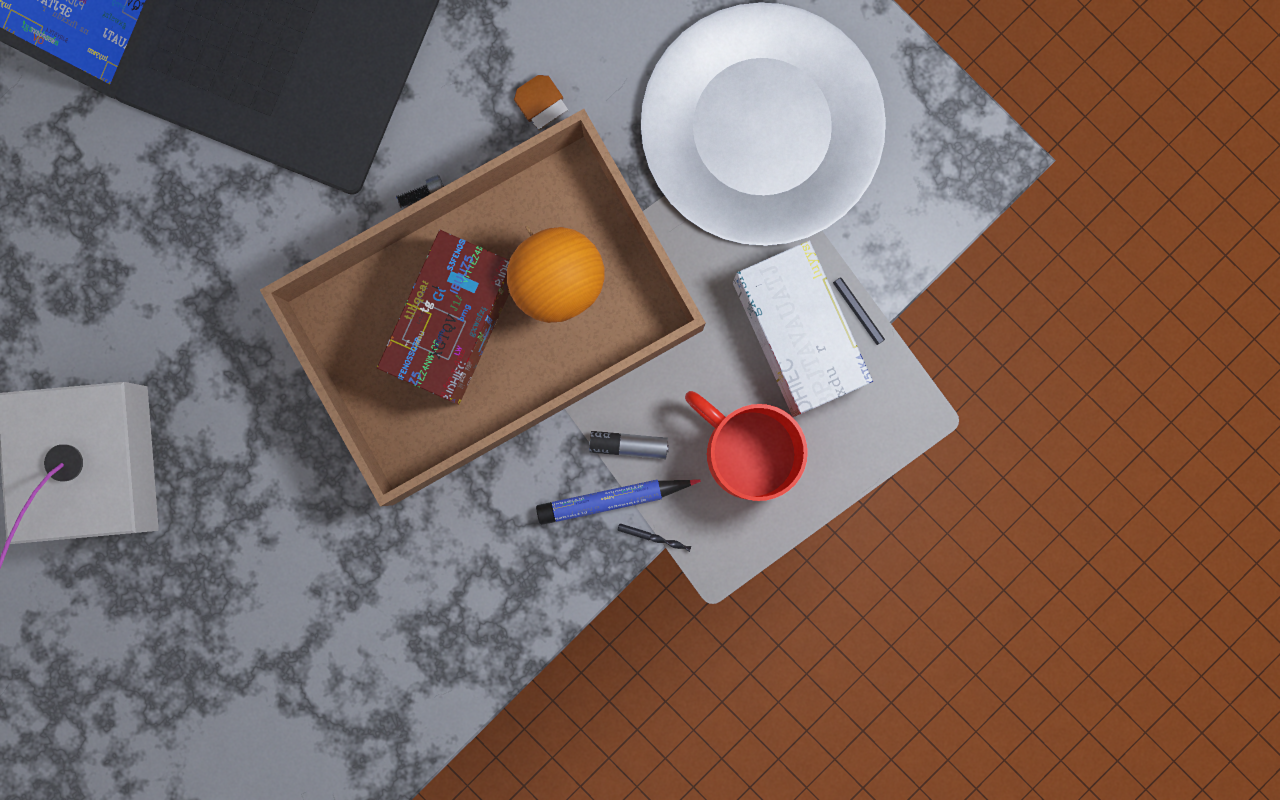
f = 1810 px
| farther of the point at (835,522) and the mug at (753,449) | the point at (835,522) |
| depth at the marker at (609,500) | 1.5 metres |
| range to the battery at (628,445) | 1.5 metres |
